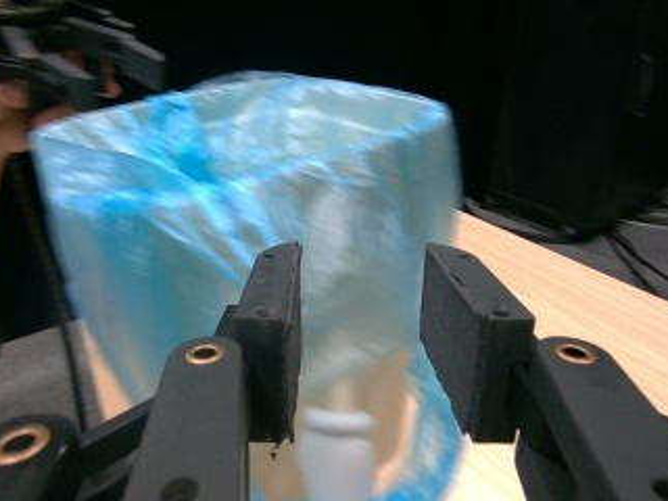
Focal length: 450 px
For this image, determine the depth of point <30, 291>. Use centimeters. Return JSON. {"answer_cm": 129}
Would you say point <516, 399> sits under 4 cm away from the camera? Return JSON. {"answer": false}
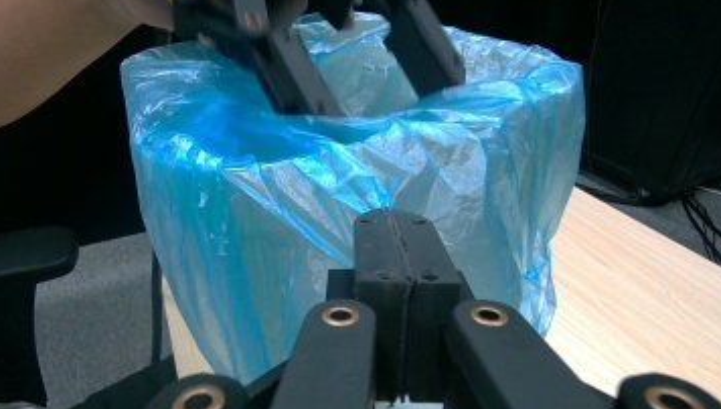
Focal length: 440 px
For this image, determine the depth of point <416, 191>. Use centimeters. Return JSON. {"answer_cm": 12}
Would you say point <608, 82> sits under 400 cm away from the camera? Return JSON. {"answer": true}
